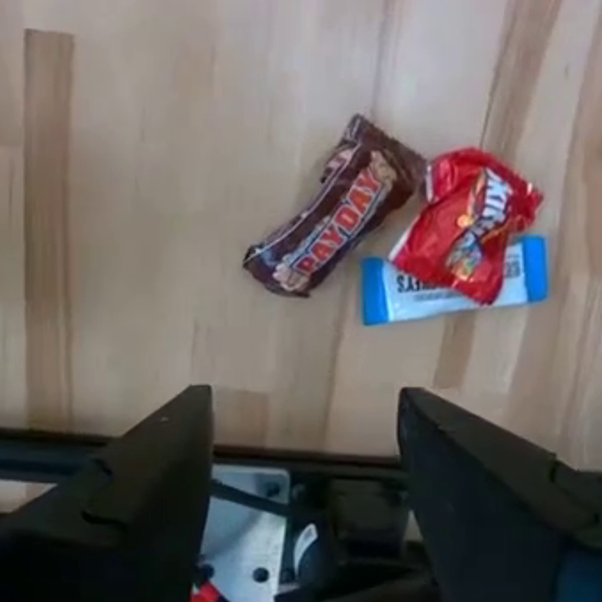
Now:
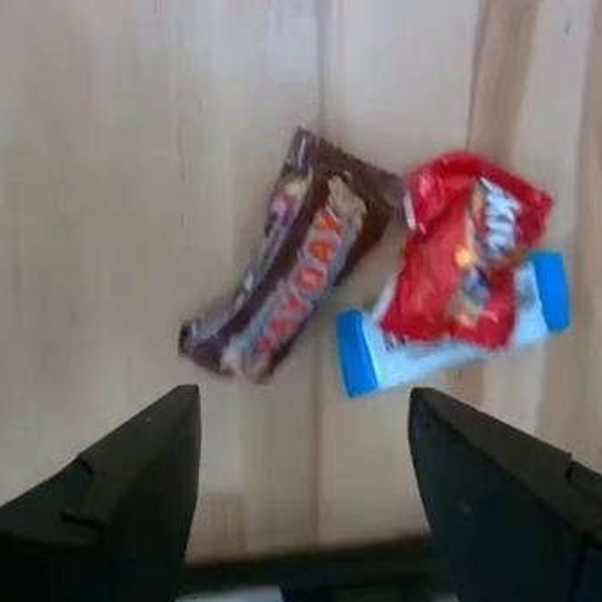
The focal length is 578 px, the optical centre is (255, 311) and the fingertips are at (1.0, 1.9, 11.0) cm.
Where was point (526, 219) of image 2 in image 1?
[517, 203]
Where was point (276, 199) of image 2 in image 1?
[332, 160]
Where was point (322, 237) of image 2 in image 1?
[361, 190]
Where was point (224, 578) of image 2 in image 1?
[244, 459]
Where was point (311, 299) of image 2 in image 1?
[346, 234]
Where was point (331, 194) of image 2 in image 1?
[372, 161]
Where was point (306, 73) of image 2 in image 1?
[367, 75]
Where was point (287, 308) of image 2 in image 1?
[327, 238]
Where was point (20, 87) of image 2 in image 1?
[164, 60]
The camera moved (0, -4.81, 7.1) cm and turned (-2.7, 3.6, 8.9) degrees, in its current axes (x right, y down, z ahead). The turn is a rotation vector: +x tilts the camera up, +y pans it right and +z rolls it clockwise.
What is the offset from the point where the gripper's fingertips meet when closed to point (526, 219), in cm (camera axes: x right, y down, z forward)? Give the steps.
In image 1: (517, 203)
Lens distortion: small
Corrected for the turn = (517, 203) rotated by (2.7, -3.6, -8.9) degrees = (456, 142)
Parallax in y = 142 - 219 = -77 px
Pixels from centre = 142 - 311 = -169 px
Depth = (focal length * move down - pixels from centre * move ahead) / parallax = (578 * (-4.81) - (-169) * 7.1) / (-77) = (-2780.18 - (-1199.9)) / (-77) = -1580.28 / (-77) = 20.5 cm
Right of the camera = (x - centre x) * depth / focal length = (526 - 255) * 20.5 / 578 = 9.6 cm
Down from the camera = (y - centre y) * depth / focal length = (219 - 311) * 20.5 / 578 = -3.3 cm
From the fingertips = (right, down, depth) - fingertips = (9.6, -3.3, 20.5) - (1.0, 1.9, 11.0) = (8.6, -5.2, 9.5) cm
Would closing now pinch that exact spot? no
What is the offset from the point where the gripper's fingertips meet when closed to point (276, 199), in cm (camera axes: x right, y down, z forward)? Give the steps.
In image 1: (332, 160)
Lens distortion: small
Corrected for the turn = (332, 160) rotated by (2.7, -3.6, -8.9) degrees = (270, 124)
Parallax in y = 124 - 199 = -75 px
Pixels from centre = 124 - 311 = -187 px
Depth = (focal length * move down - pixels from centre * move ahead) / parallax = (578 * (-4.81) - (-187) * 7.1) / (-75) = (-2780.18 - (-1327.7)) / (-75) = -1452.48 / (-75) = 19.4 cm
Right of the camera = (x - centre x) * depth / focal length = (276 - 255) * 19.4 / 578 = 0.7 cm
Down from the camera = (y - centre y) * depth / focal length = (199 - 311) * 19.4 / 578 = -3.8 cm
From the fingertips = (right, down, depth) - fingertips = (0.7, -3.8, 19.4) - (1.0, 1.9, 11.0) = (-0.3, -5.7, 8.4) cm
Would closing now pinch that exact spot? no
